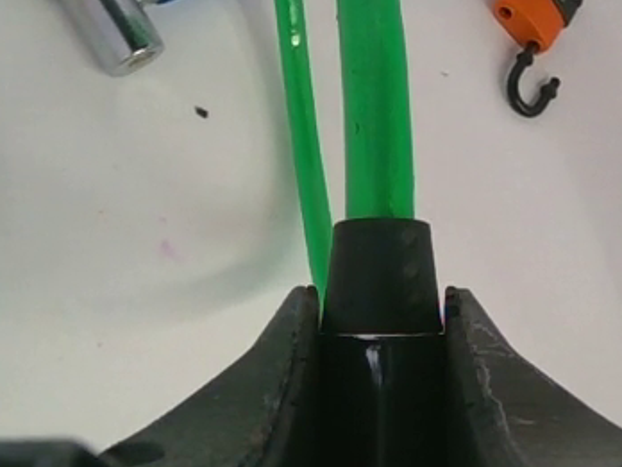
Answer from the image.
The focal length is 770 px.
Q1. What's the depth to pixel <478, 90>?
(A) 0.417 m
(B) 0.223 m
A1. A

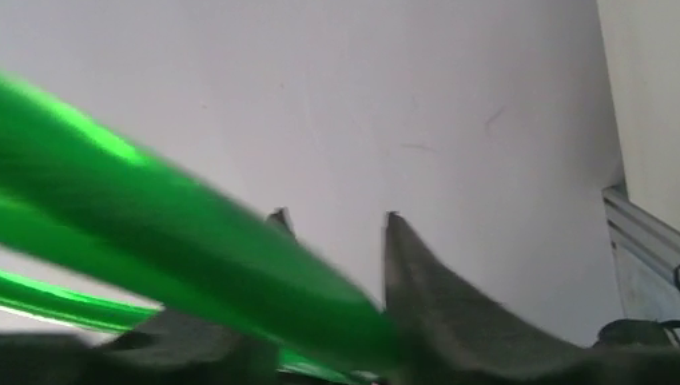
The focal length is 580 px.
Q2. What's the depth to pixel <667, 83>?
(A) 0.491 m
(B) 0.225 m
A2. A

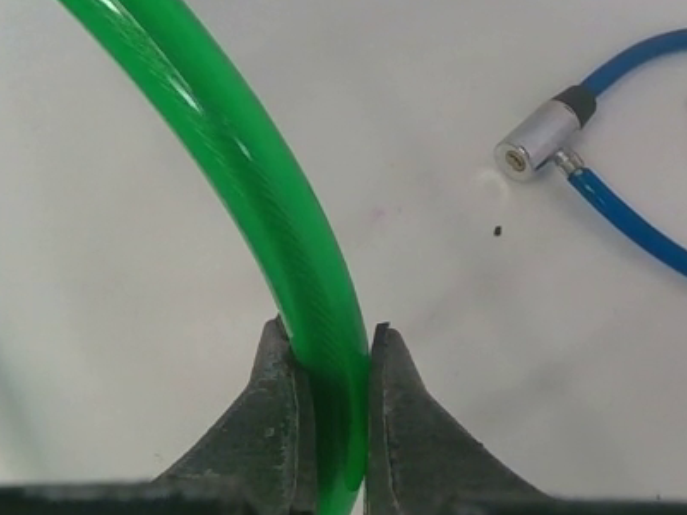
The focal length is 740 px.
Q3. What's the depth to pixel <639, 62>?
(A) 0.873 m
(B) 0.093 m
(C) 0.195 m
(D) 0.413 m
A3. D

